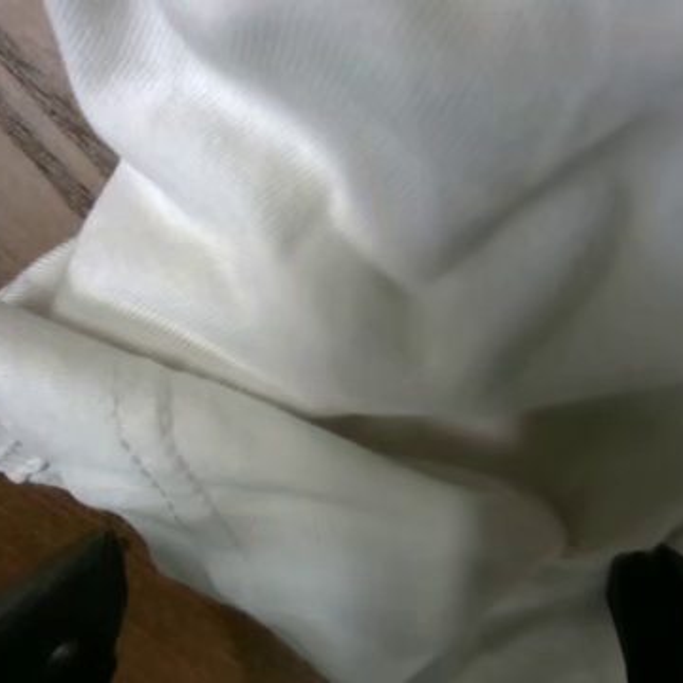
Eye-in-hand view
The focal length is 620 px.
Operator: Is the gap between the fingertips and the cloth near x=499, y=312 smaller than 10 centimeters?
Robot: yes
